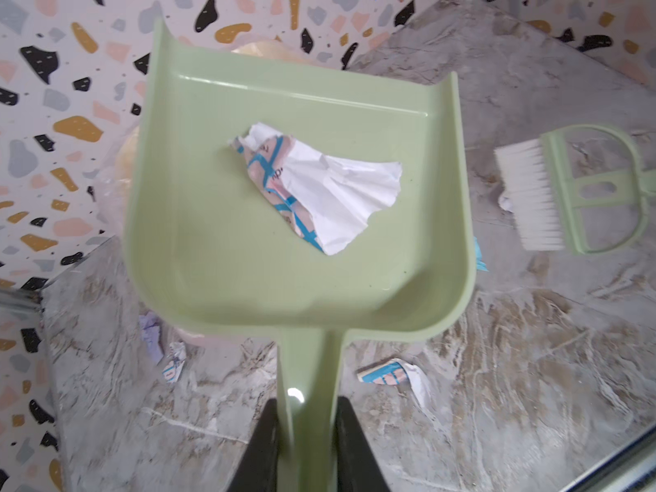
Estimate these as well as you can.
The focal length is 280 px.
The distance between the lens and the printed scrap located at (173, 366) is 44.3 cm.
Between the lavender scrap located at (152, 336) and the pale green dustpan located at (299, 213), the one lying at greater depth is the lavender scrap.
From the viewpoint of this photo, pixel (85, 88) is 40.0 cm away.
